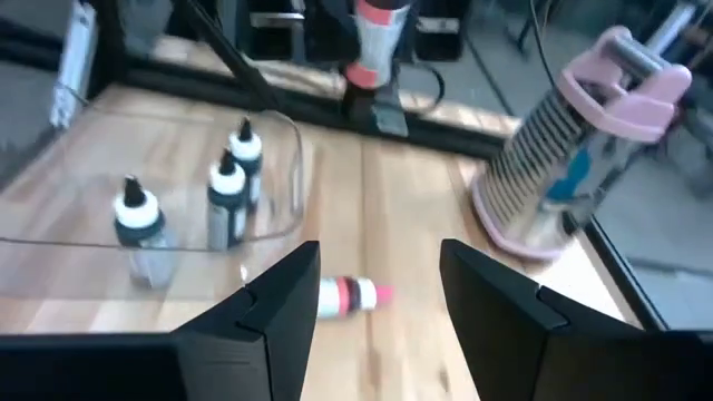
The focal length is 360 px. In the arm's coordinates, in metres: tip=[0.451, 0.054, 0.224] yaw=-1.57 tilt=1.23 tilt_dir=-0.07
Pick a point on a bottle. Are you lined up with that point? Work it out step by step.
Bottle: at (226, 185)
Spot straight below the gripper: below the picture
Error right in the picture ≈ -0.098 m
Error up in the picture ≈ 0.169 m
Picture right, in the arm's axes = (cos(yaw), sin(yaw)) = (cos(-1.57), sin(-1.57)) = (0.001, -1.000)
Picture up, in the arm's axes = (-sin(yaw), cos(yaw)) = (1.000, 0.001)
Move = error right × picture right + error up × picture up = -0.098 × (0.001, -1.000) + 0.169 × (1.000, 0.001) = (0.169, 0.098) m
New position = tip + move = (0.451, 0.054) + (0.169, 0.098) = (0.620, 0.152) m
Distance to move = √(0.169² + 0.098²) = 0.195 m
Lined up (within 0.02 m)? 0.195 ≥ 0.02, so no
